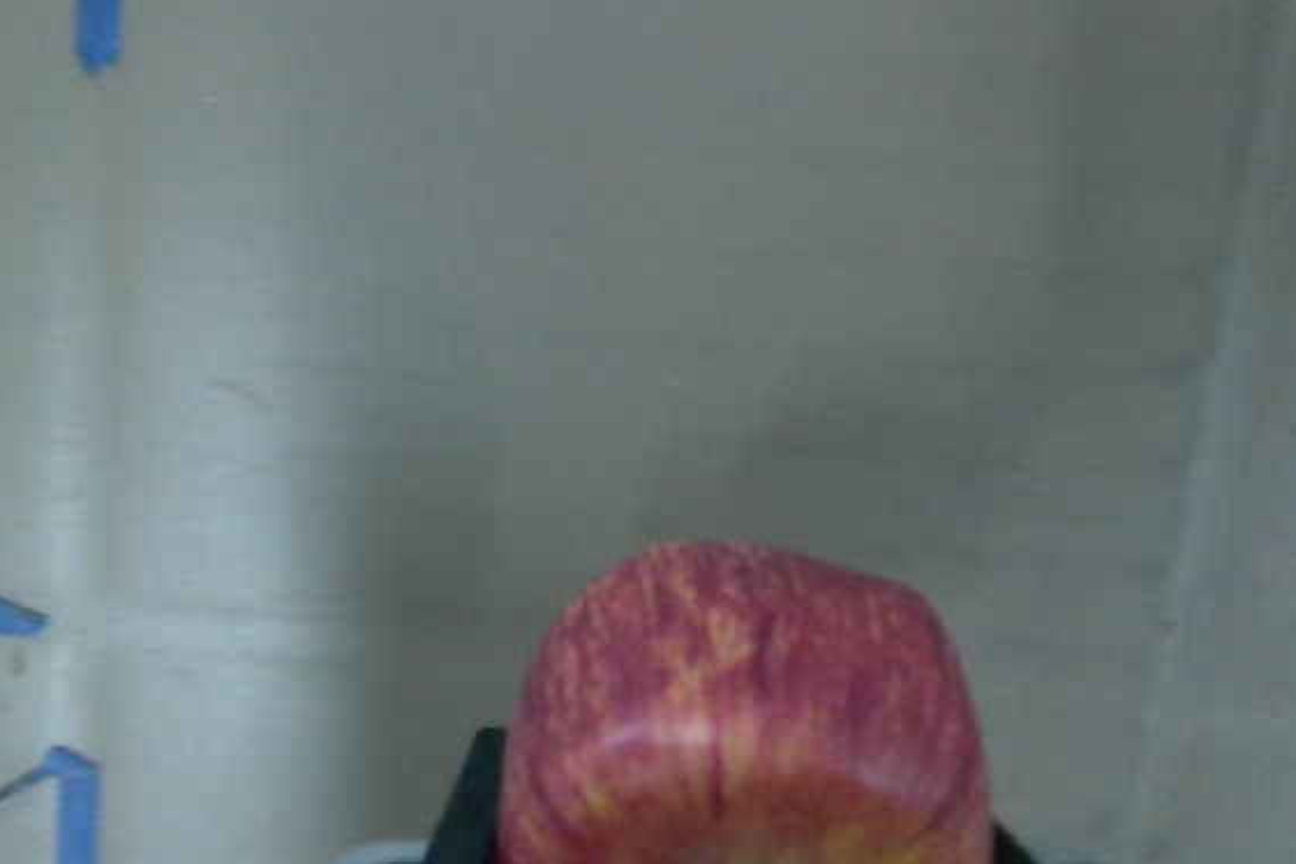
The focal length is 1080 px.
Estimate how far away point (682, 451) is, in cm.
23.6
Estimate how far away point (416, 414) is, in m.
0.237
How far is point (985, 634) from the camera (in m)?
0.240
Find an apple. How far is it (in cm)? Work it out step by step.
Position in the image: (749, 812)
Edges: (504, 769), (985, 769)
Span in the image = 985 - 504 = 481 px
True span ~ 5.3 cm
Distance = focal length * true span / span in the image = 1080 * 5.3 / 481 = 11.9 cm
